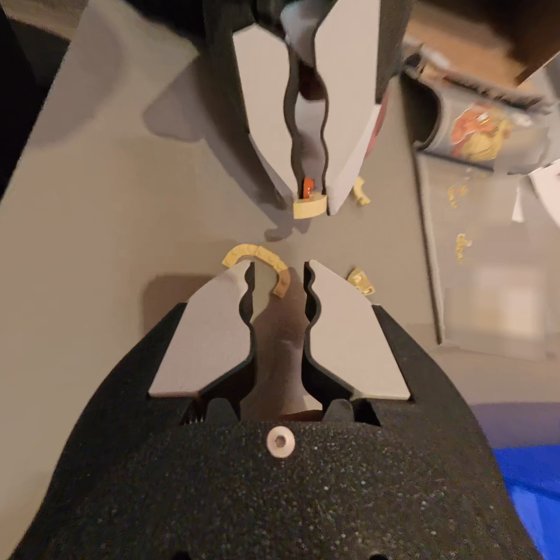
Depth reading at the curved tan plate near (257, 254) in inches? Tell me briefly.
Maybe 6.5 inches.
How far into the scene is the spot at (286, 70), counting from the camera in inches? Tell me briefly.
I'd estimate 4.4 inches.
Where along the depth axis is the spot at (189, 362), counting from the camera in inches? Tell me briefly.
The depth is 2.8 inches.
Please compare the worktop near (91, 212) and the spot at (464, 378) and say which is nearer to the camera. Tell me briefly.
The worktop near (91, 212) is nearer.
